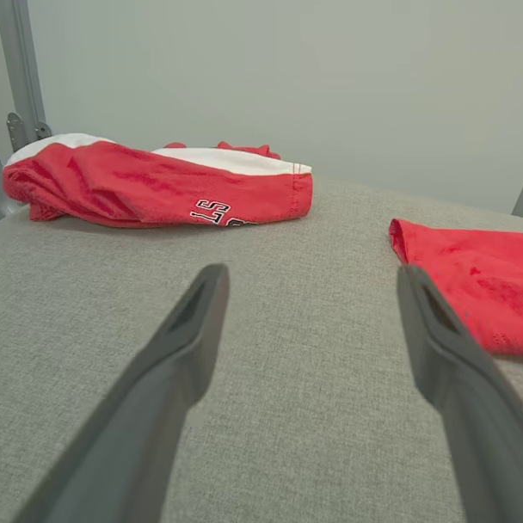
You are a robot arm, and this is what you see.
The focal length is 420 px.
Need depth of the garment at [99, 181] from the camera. 31.6 cm.
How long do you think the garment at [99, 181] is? 25.1 cm.
